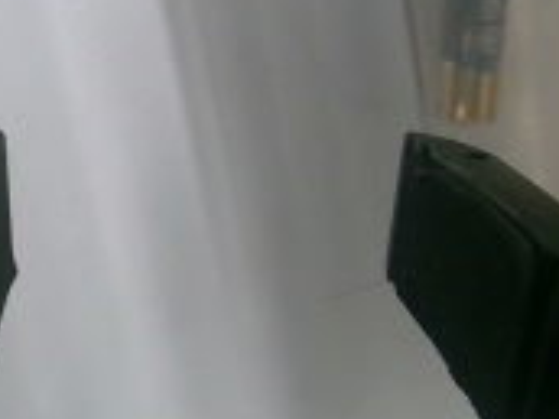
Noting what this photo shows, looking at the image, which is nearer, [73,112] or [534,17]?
[73,112]

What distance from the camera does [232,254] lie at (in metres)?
0.214

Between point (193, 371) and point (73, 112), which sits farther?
point (193, 371)

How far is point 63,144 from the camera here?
7.43 inches

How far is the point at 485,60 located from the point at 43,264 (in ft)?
0.467

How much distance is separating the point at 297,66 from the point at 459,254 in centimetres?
12.0

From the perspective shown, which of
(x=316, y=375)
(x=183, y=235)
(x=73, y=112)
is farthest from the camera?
(x=316, y=375)

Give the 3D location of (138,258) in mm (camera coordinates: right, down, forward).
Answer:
(-42, 14, 205)

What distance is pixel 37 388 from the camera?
20.7cm

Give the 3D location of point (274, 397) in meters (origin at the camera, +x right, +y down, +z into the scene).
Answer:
(-0.003, 0.060, 0.232)

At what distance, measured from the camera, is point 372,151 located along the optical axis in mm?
217

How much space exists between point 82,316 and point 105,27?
85 millimetres

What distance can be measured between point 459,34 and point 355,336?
0.097m

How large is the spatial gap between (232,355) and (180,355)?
1.6cm

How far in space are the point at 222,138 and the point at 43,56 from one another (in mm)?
55

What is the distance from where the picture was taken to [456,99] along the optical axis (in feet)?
0.718

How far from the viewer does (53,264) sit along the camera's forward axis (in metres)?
0.198

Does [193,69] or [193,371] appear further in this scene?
[193,371]

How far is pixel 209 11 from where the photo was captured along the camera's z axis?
0.192 m

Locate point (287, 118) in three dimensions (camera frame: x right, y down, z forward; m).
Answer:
(0.002, -0.026, 0.207)

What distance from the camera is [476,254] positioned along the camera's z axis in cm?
9.1

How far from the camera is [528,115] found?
0.748 feet

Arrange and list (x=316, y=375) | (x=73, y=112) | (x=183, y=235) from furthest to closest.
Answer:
(x=316, y=375), (x=183, y=235), (x=73, y=112)
